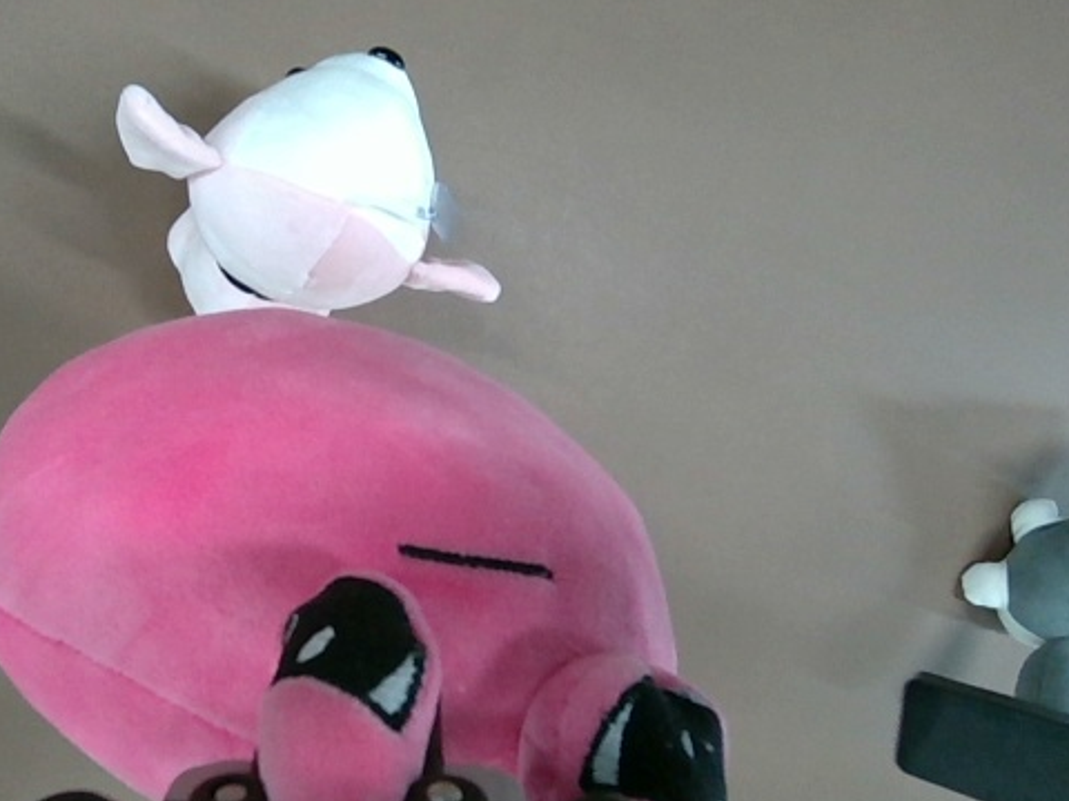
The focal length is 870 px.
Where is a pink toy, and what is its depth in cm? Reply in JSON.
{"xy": [214, 472], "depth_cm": 18.0}
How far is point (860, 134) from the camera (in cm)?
60.2
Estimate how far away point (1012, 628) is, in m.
0.74
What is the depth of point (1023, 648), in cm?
80.2
